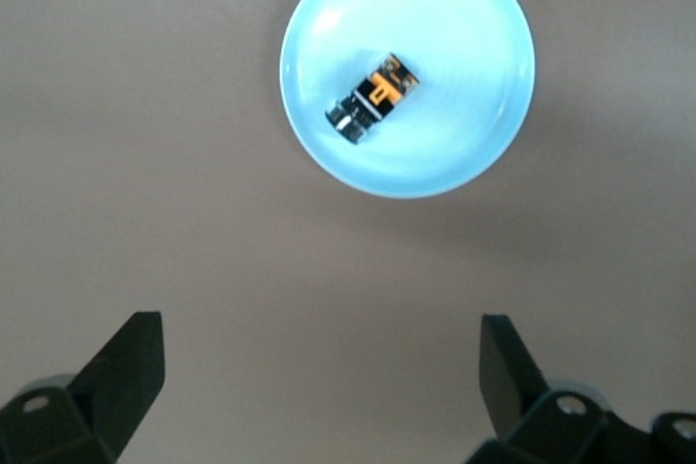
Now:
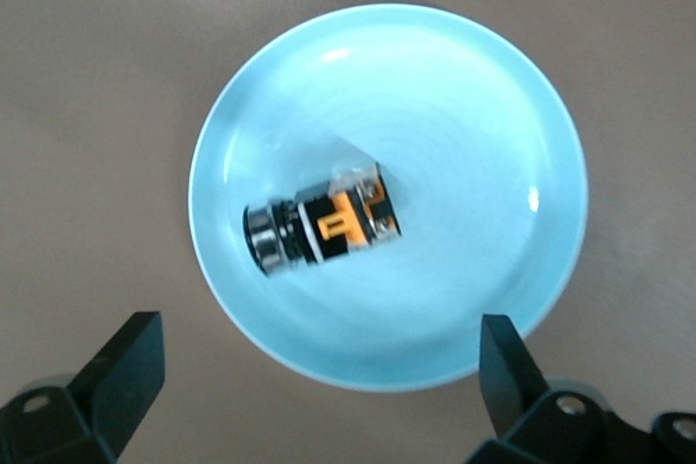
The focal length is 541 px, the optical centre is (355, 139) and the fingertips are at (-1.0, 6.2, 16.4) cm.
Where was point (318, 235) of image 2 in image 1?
[372, 104]
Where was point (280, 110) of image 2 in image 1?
[321, 48]
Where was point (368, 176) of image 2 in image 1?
[386, 59]
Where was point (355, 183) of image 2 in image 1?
[380, 65]
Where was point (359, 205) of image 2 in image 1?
[388, 76]
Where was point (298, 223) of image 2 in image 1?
[358, 102]
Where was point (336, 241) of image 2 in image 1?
[384, 103]
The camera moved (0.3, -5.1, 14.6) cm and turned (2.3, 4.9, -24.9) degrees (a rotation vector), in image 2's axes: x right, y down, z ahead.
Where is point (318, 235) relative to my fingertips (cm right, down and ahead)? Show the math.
Same point in image 1: (372, 104)
Lens distortion: small
Corrected for the turn = (372, 104) rotated by (-2.3, -4.9, 24.9) degrees = (336, 126)
Disparity in y = 126 − 235 = -109 px
Pixels from centre = 126 − 139 = -13 px
Depth = (focal length × move down − pixels from centre × move ahead) ÷ disparity = (541 × (-5.1) − (-13) × 14.6) ÷ (-109) = (-2759.1 − (-189.8)) ÷ (-109) = -2569.3 ÷ (-109) = 23.6 cm
Right of the camera = (x − centre x) × depth ÷ focal length = (318 − 355) × 23.6 ÷ 541 = -1.6 cm
Down from the camera = (y − centre y) × depth ÷ focal length = (235 − 139) × 23.6 ÷ 541 = 4.2 cm
Offset = (right, down, depth) − fingertips = (-1.6, 4.2, 23.6) − (-1.0, 6.2, 16.4) = (-0.6, -2.0, 7.2) cm
Would the fingertips close on that exact spot? no
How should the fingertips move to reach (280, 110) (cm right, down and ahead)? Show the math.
Same point in image 1: (321, 48)
Lens distortion: small
Corrected for the turn = (321, 48) rotated by (-2.3, -4.9, 24.9) degrees = (313, 53)
Disparity in y = 53 − 110 = -57 px
Pixels from centre = 53 − 139 = -86 px
Depth = (focal length × move down − pixels from centre × move ahead) ÷ disparity = (541 × (-5.1) − (-86) × 14.6) ÷ (-57) = (-2759.1 − (-1255.6)) ÷ (-57) = -1503.5 ÷ (-57) = 26.4 cm
Right of the camera = (x − centre x) × depth ÷ focal length = (280 − 355) × 26.4 ÷ 541 = -3.7 cm
Down from the camera = (y − centre y) × depth ÷ focal length = (110 − 139) × 26.4 ÷ 541 = -1.4 cm
Offset = (right, down, depth) − fingertips = (-3.7, -1.4, 26.4) − (-1.0, 6.2, 16.4) = (-2.7, -7.6, 10.0) cm
Would the fingertips close on that exact spot? no
